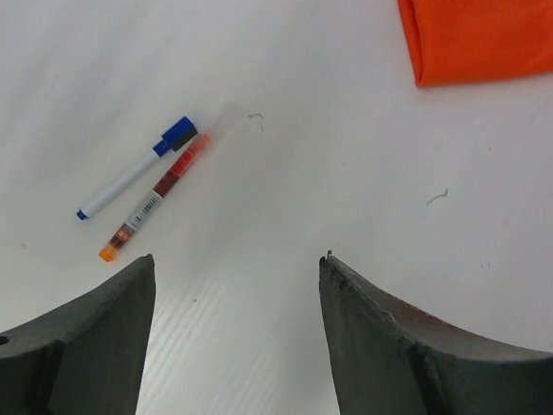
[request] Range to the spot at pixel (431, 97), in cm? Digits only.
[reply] 29.6
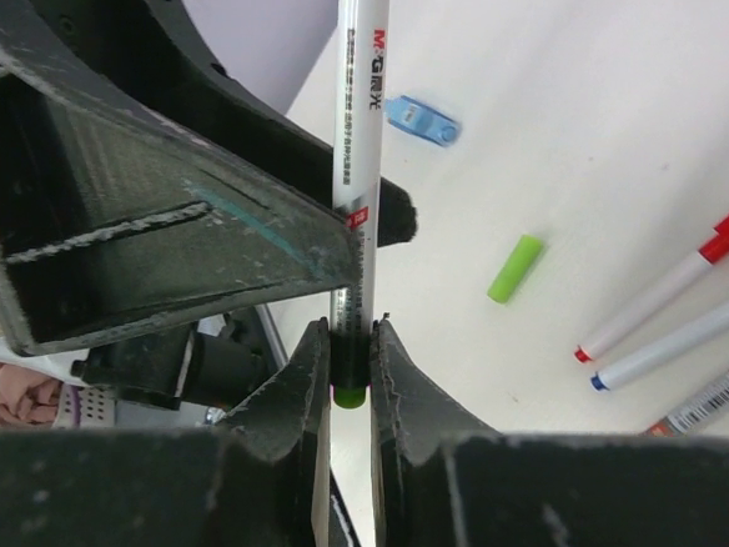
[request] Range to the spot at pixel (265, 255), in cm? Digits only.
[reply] 11.7
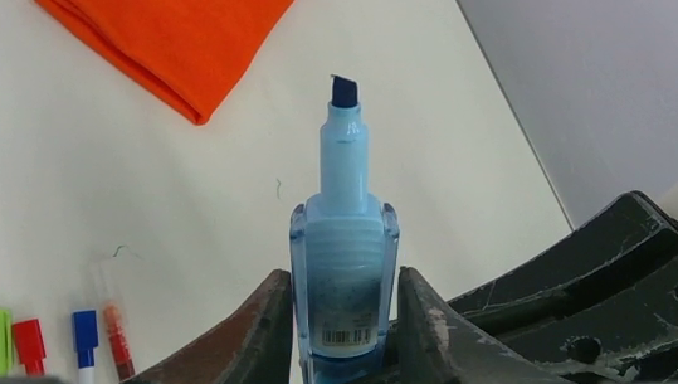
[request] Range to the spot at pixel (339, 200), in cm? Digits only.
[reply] 12.3
